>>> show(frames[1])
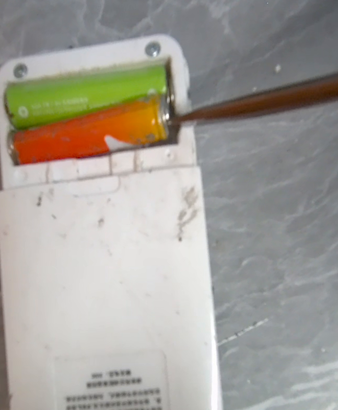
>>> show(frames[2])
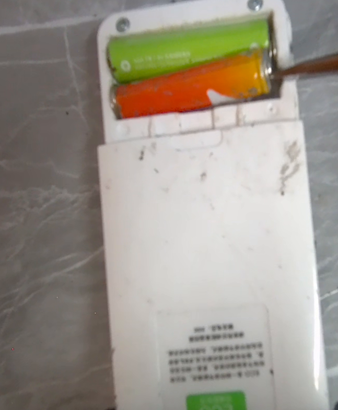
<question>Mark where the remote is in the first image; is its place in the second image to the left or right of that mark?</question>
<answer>right</answer>
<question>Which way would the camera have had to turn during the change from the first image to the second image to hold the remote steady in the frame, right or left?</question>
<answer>right</answer>
